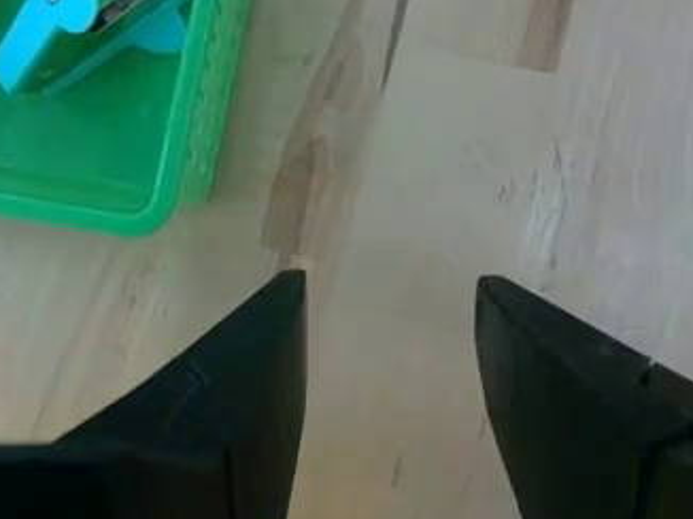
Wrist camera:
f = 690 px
Aim at the green basket at (186, 113) image vertical direction = up
the green basket at (186, 113) side-to-side offset (millimeters; use signs: + is left) = 39
distance camera to the green basket at (186, 113) (millimeters) = 141
